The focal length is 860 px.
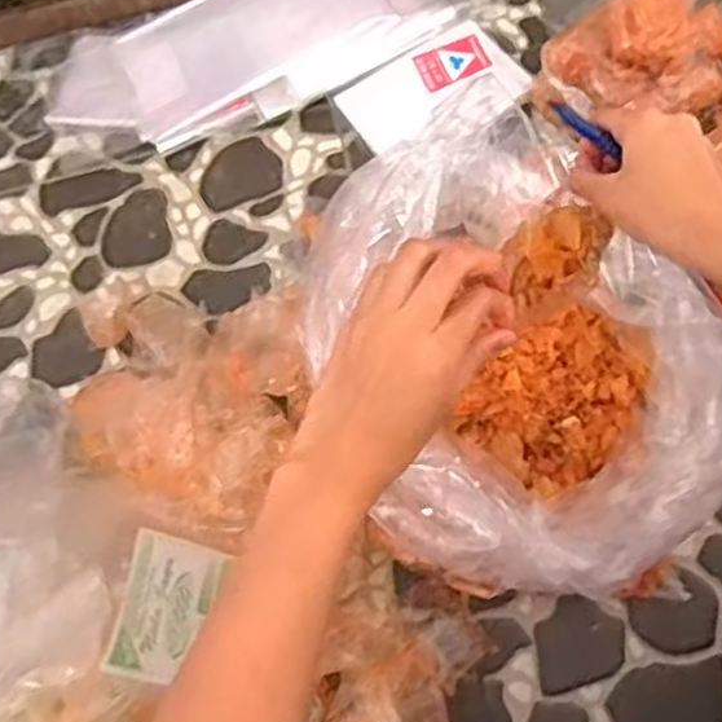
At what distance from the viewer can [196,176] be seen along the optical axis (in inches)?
36.97

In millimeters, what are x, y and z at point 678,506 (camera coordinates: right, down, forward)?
(236, 108, 604)

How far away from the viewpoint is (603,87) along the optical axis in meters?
0.777

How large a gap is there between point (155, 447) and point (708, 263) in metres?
0.466

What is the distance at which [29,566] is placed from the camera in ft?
2.139

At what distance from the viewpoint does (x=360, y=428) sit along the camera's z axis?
397 millimetres

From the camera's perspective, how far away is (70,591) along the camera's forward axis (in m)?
0.586

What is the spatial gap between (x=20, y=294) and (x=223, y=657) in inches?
26.79

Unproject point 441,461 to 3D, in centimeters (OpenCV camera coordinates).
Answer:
(6.1, 7.0, 60.3)

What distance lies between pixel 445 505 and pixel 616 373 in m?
0.213

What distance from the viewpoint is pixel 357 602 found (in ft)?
2.439

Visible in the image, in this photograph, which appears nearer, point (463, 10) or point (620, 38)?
point (620, 38)

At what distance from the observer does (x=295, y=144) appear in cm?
93.0

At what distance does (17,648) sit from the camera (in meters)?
0.623

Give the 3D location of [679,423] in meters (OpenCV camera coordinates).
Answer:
(0.268, 0.053, 0.681)

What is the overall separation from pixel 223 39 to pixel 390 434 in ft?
2.230

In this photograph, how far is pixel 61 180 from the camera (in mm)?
964

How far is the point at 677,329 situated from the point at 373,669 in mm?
376

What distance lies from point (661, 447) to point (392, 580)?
0.259 meters
